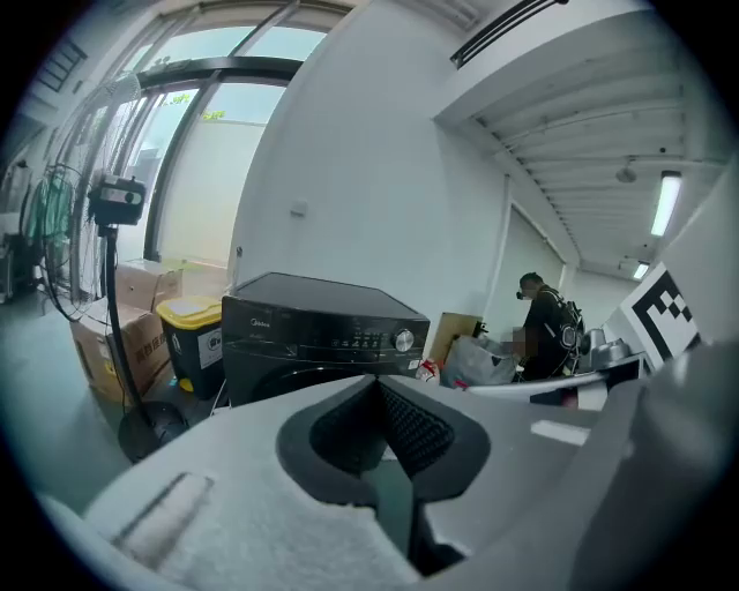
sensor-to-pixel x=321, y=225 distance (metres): 1.06
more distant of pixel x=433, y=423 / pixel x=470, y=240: pixel x=470, y=240
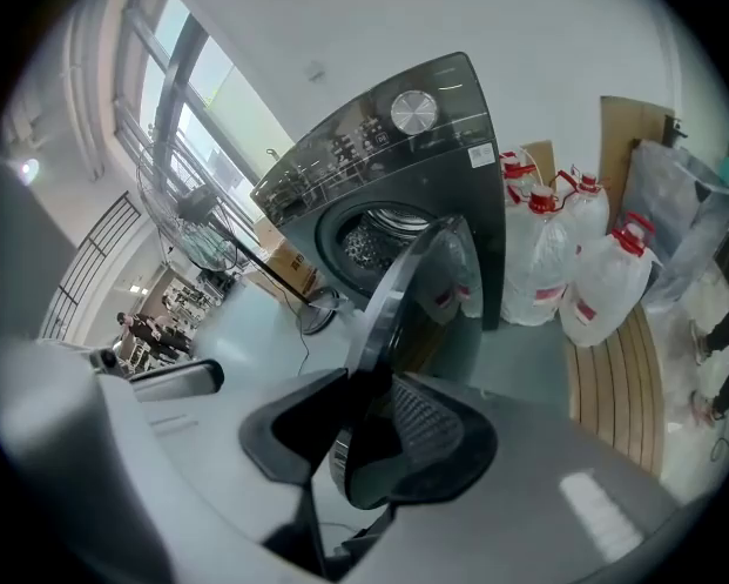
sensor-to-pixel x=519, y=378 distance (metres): 0.51
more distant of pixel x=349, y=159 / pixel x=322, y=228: pixel x=322, y=228
